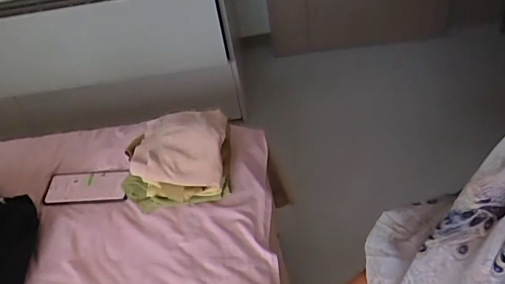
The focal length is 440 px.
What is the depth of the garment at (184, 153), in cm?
81.5
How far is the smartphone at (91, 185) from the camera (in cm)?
86.1
